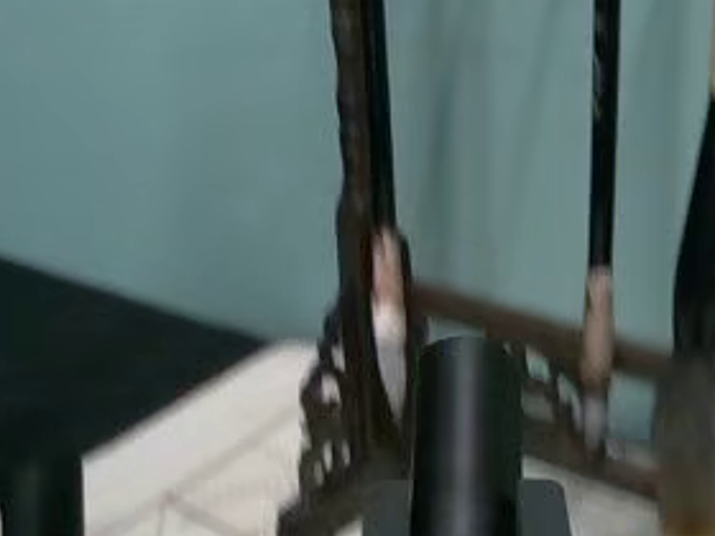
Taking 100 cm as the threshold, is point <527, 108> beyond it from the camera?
no

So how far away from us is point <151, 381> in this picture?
about 55.9 cm

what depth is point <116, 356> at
about 59.2 cm

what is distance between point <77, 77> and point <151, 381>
about 21.1 cm

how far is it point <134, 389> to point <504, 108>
about 25.1 cm

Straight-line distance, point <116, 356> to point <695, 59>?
about 36.4 cm

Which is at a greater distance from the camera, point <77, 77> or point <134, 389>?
point <77, 77>

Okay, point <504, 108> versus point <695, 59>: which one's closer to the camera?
point <695, 59>

